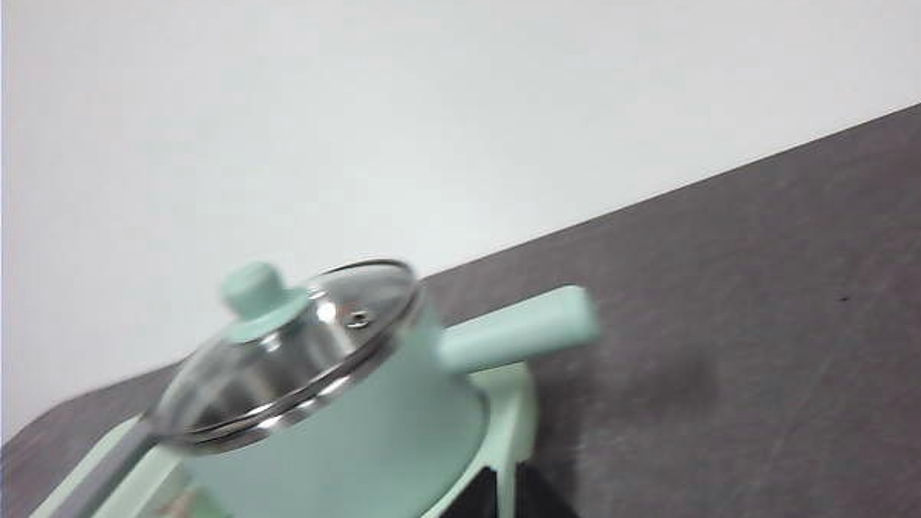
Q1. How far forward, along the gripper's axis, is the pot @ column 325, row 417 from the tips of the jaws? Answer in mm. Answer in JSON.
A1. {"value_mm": 171}

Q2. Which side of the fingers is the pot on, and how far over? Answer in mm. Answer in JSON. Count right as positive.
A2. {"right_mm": -81}

